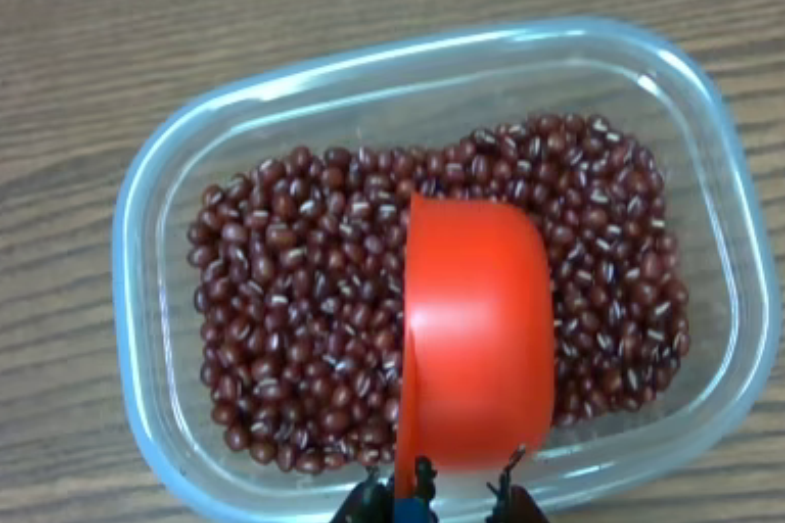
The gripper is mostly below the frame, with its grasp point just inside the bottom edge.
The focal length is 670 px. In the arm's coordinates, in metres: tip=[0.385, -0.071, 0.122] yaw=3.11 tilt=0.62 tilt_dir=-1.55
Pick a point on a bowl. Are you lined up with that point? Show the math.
Bowl: pixel (403, 92)
Going straight down, the gripper lands at: (472, 452)
Gap right in the picture ≈ -0.016 m
Gap up in the picture ≈ 0.099 m
Picture right, in the arm's axes = (cos(yaw), sin(yaw)) = (cos(3.11), sin(3.11)) = (-1.000, 0.032)
Picture up, in the arm's axes = (-sin(yaw), cos(yaw)) = (-0.032, -1.000)
Move = gap right * picture right + gap up * picture up = -0.016 * (-1.000, 0.032) + 0.099 * (-0.032, -1.000) = (0.013, -0.100) m
New position = tip + move = (0.385, -0.071) + (0.013, -0.100) = (0.398, -0.171) m
Length of the move = sqrt(0.013^2 + (-0.100)^2) = 0.101 m
Lined up (within 0.02 m)? 0.101 >= 0.02, so no
